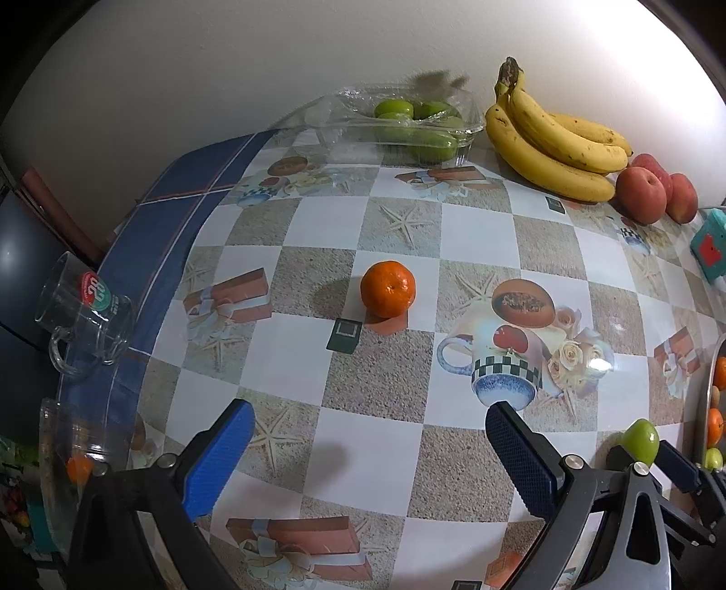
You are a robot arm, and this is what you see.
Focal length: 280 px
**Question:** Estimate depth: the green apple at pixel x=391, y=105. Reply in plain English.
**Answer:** I'd estimate 27.4 cm.

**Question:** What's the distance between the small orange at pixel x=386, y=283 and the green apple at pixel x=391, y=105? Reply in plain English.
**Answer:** It comes to 26.9 cm.

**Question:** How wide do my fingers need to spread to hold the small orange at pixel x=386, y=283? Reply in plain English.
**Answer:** Best guess: 3.6 cm.

